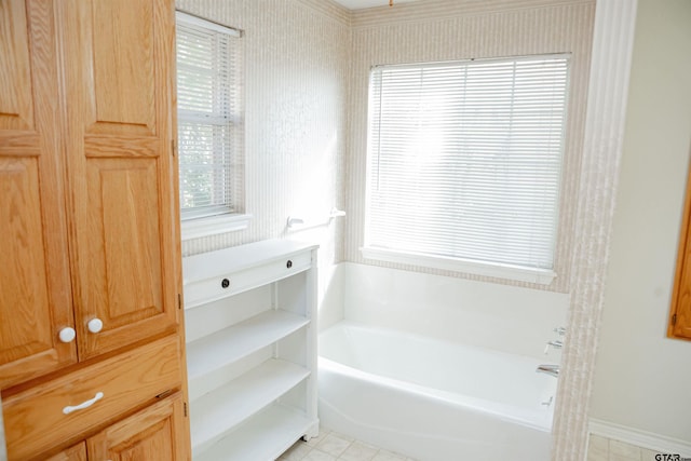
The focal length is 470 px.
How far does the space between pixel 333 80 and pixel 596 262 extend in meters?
2.14

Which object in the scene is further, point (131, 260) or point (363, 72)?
point (363, 72)

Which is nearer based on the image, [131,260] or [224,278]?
[131,260]

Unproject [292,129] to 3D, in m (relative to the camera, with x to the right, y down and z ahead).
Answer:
(-0.32, -0.61, 2.82)

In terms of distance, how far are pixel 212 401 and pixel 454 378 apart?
1622 millimetres

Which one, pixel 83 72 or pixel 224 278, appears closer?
pixel 83 72

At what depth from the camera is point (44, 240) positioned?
112 cm

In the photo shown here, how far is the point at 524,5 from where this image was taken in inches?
108

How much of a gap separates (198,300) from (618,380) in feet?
7.77

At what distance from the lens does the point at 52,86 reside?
110cm

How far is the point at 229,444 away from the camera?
2355 millimetres

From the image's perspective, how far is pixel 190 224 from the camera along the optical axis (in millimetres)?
2141

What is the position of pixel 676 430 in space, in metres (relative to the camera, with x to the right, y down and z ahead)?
(1.81, 1.09, 2.55)

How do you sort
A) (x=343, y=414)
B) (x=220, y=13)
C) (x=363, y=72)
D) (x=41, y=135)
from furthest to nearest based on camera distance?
(x=363, y=72)
(x=343, y=414)
(x=220, y=13)
(x=41, y=135)

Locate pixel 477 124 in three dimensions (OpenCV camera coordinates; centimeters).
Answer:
(85, -68, 302)

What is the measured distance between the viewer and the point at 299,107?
2.87m

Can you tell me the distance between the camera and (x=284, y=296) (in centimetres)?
266

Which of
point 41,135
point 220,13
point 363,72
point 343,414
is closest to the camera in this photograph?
point 41,135

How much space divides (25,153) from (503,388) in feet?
9.17

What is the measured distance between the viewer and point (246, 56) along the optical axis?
241cm

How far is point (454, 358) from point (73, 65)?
2729 mm

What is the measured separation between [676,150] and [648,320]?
917 mm

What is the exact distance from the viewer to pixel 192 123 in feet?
7.27
